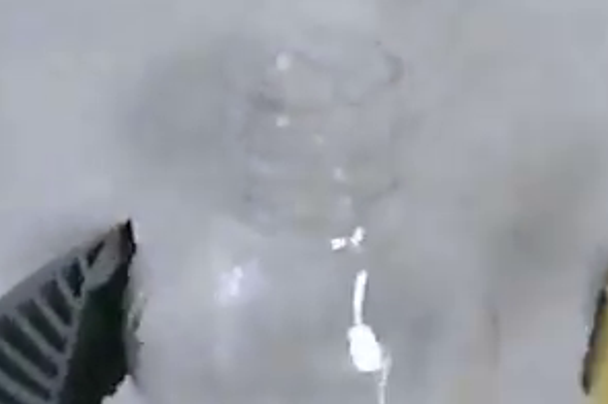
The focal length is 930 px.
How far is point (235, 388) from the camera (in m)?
0.13
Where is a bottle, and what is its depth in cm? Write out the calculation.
Position in the image: (295, 363)
Edge pixels: (134, 316), (456, 316)
Apparent span = 456 - 134 = 322 px
Real span ≈ 4.5 cm
Depth = focal length * real span / apparent span = 930 * 4.5 / 322 = 13.0 cm
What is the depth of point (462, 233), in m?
0.13
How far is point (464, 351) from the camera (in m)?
0.13
